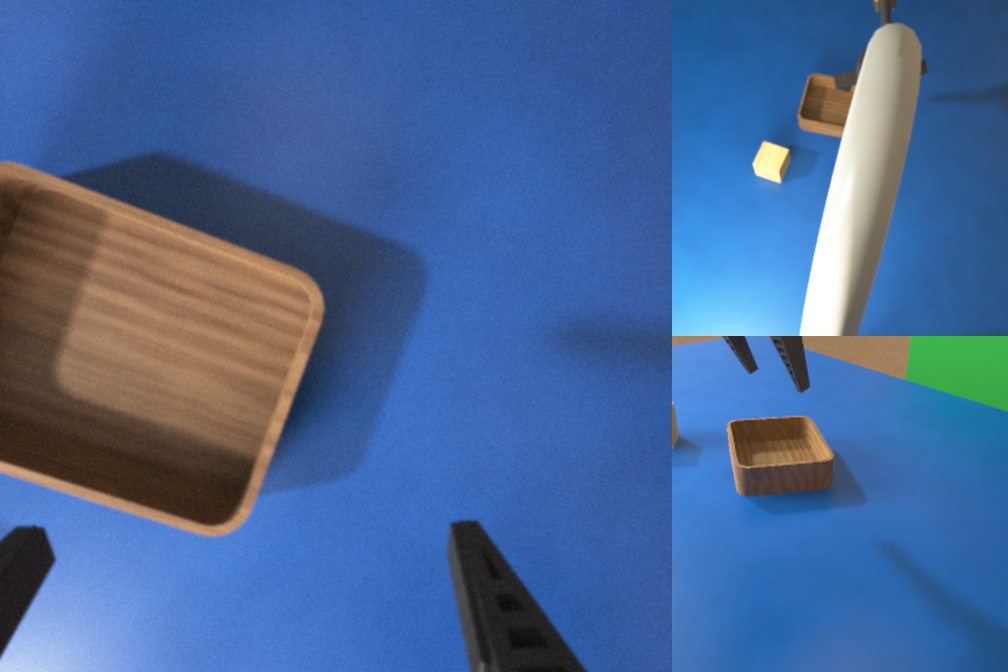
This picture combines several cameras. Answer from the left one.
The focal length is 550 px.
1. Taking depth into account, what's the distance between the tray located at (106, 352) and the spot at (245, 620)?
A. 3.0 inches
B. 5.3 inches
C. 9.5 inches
B
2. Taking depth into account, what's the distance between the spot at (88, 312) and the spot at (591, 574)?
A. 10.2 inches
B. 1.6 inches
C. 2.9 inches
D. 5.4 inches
A
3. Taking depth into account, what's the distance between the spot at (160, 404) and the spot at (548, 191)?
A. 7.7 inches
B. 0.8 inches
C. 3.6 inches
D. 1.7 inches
A
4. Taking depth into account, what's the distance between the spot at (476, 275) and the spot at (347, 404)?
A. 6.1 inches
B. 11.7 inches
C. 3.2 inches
C
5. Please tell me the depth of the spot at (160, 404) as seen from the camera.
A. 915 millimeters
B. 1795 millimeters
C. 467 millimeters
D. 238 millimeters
D
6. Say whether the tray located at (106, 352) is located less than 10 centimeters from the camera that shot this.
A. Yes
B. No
B
